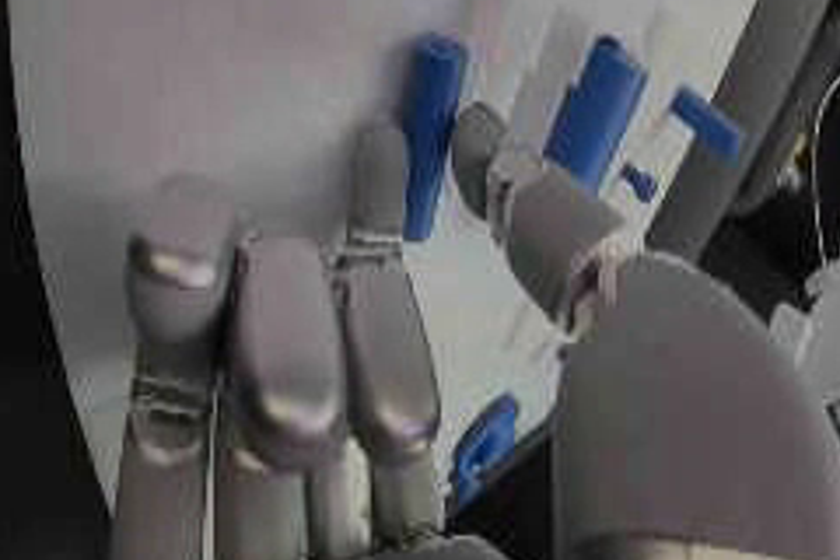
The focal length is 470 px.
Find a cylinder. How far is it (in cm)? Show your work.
Location: (589, 106)
Opposite edges: (564, 98), (628, 127)
Size in the image = sqrt((628 - 564)^2 + (127 - 98)^2) = 70 px
Actual size: about 2.4 cm
Distance = focal length * actual size / size in the image = 470 * 2.4 / 70 = 16.1 cm
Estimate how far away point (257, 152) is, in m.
0.109
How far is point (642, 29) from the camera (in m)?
0.188
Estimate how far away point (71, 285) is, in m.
0.092
